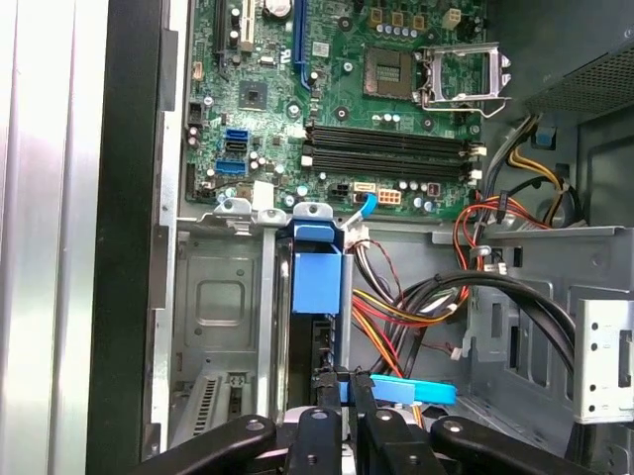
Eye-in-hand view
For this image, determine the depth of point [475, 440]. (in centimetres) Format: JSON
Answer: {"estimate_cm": 9.9}
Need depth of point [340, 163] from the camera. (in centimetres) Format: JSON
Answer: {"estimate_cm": 31.6}
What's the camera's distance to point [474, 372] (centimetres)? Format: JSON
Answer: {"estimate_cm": 34.1}
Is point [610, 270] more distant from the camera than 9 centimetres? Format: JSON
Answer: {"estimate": true}
